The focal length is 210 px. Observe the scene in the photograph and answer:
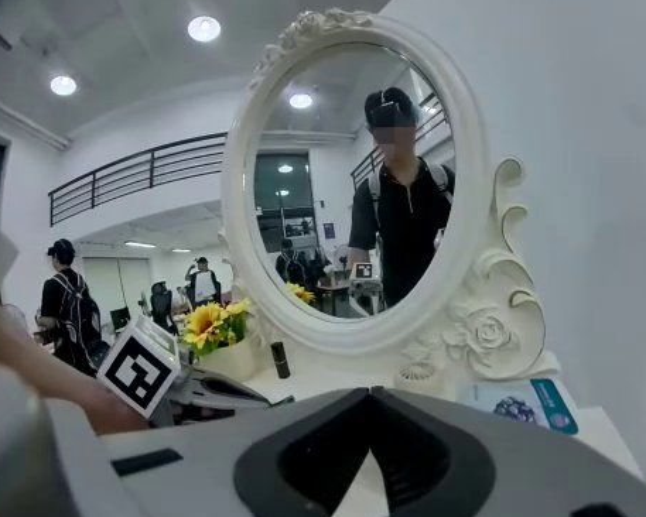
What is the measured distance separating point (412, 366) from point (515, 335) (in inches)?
6.17

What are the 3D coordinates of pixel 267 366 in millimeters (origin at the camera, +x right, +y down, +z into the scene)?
(-134, 242, 457)

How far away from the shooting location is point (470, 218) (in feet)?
0.76

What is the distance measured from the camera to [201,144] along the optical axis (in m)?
3.64

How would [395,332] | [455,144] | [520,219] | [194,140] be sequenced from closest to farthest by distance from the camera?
1. [520,219]
2. [455,144]
3. [395,332]
4. [194,140]

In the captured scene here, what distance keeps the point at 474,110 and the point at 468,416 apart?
1.102ft

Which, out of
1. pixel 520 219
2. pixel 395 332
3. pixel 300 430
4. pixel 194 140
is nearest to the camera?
pixel 300 430

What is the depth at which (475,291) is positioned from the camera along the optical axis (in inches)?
9.30

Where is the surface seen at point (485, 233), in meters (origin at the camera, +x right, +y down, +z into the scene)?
(0.204, -0.037, 0.224)

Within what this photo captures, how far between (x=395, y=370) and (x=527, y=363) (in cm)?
21.0

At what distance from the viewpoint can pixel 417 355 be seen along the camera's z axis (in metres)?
0.29

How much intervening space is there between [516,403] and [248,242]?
0.58 meters

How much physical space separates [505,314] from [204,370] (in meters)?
0.42

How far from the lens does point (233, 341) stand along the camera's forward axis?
43.1 centimetres

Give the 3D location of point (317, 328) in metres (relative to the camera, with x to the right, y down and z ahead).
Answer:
(-0.013, 0.129, 0.387)

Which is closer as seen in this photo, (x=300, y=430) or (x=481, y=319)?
(x=300, y=430)

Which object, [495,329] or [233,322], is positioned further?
[233,322]

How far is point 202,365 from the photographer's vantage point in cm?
39.6

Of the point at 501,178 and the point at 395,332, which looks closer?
the point at 501,178

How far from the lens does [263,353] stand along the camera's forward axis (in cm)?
48.4

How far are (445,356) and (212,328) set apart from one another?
41.2 centimetres

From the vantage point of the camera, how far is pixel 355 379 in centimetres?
34.4

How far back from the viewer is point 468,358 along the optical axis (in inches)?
9.38
